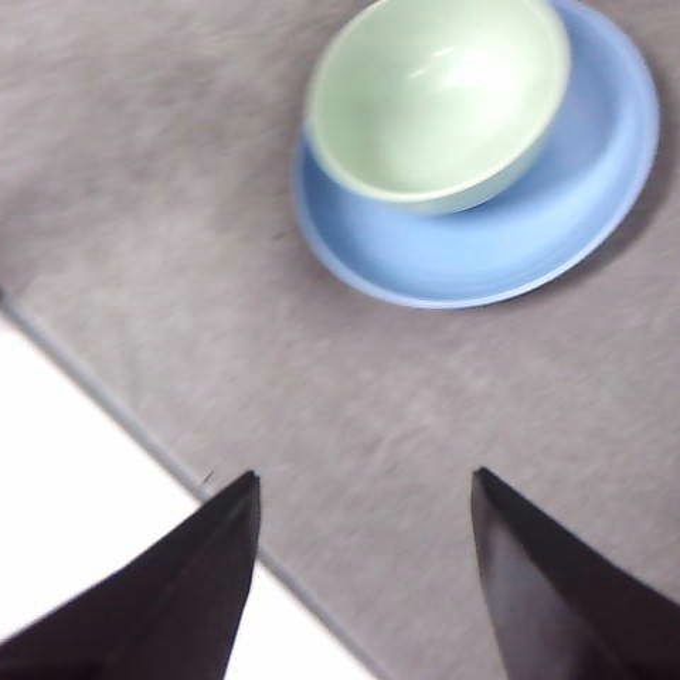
I'm the arm. In my wrist camera, how far is the green bowl seen at (434, 95) above or below where I'm pointing?
2.7 in up
How far in the gripper's pointing direction does the blue plate seen at (500, 248) lie beyond the fingertips?
9.6 in
what sideways move puts the gripper in line with the green bowl seen at (434, 95)?
1.7 in right
Looking down from my wrist, is the blue plate seen at (500, 248) off to my left? Reply YES or NO.
NO
